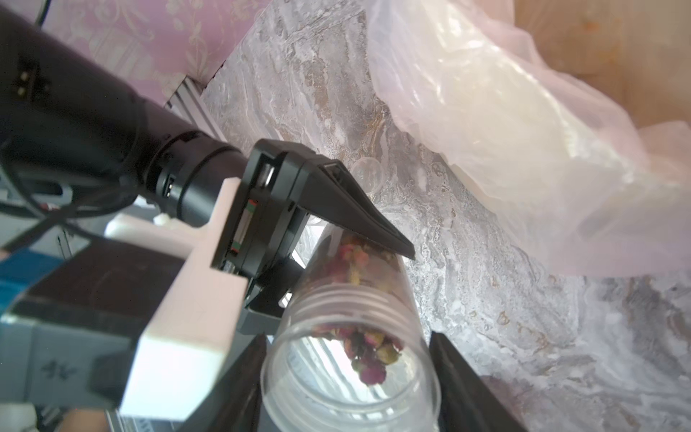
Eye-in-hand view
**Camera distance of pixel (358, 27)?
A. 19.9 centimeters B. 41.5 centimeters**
B

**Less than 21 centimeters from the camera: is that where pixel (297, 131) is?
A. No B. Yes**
A

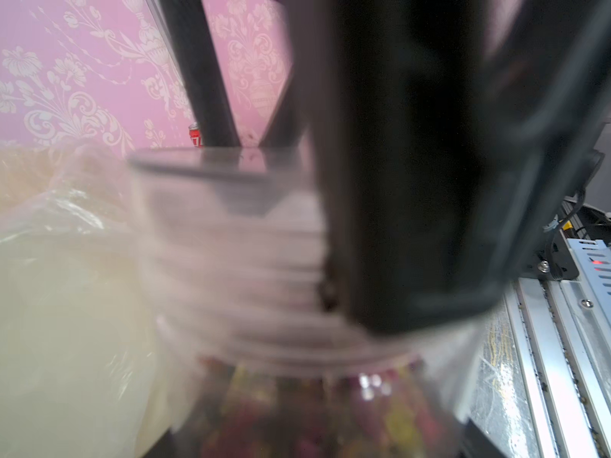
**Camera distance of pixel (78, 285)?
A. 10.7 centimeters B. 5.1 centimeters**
A

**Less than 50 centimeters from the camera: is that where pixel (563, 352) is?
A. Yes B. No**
A

